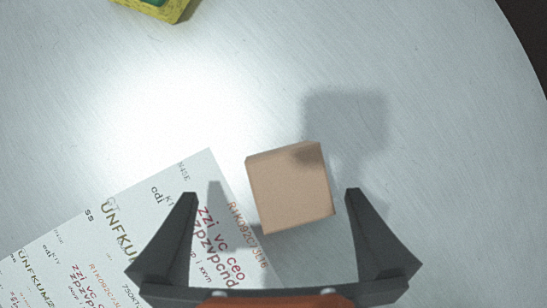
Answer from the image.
(1) Guess how far the surface at (338, 2) is from the lens. Answer in inches. Round it. Spell it out.
Solution: Six inches
(2) Camera-wise, the cube at (290, 186) or the surface at (284, 94), which is closer?
Solution: The cube at (290, 186)
(3) Depth estimate for the surface at (452, 157), please. Answer in inches. Round it. Spell it out.
Solution: Six inches
